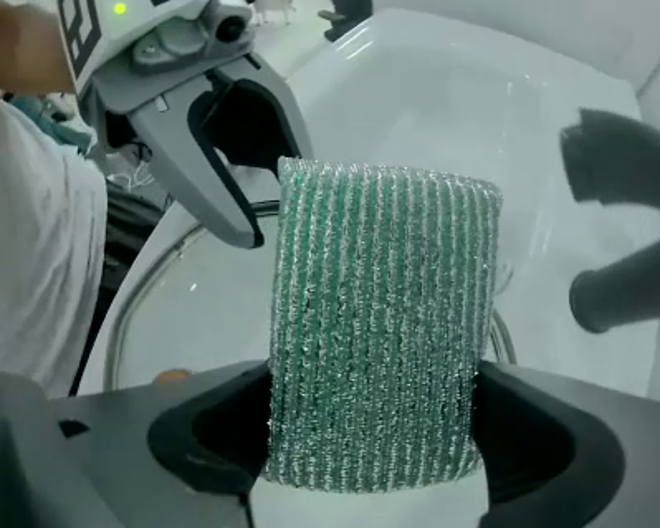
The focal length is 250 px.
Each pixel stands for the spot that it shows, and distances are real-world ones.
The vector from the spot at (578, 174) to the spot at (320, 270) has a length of 9.6 inches.
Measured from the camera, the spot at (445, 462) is 3.5 inches away.
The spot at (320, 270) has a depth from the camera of 3.6 inches.
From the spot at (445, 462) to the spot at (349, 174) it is 5.2 inches.
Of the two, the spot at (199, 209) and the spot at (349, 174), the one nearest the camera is the spot at (349, 174).
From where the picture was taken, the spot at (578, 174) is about 5.8 inches away.
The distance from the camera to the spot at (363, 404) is 3.6 inches.
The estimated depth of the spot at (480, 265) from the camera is 3.5 inches.
